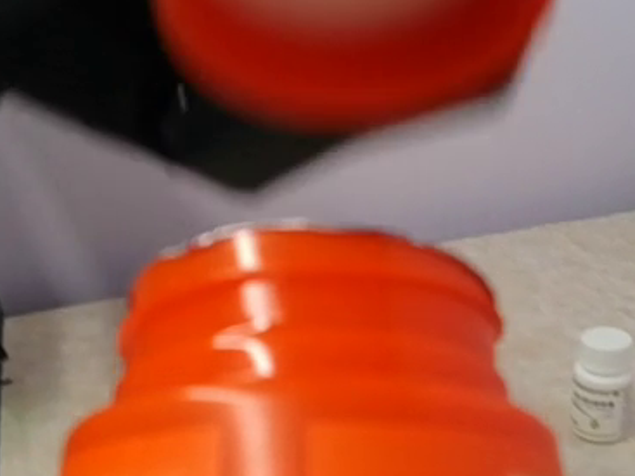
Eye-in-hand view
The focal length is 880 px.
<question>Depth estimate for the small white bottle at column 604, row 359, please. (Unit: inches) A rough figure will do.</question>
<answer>18</answer>
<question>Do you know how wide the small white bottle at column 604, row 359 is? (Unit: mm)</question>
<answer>30</answer>
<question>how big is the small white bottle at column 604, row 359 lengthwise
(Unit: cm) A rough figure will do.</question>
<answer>6</answer>
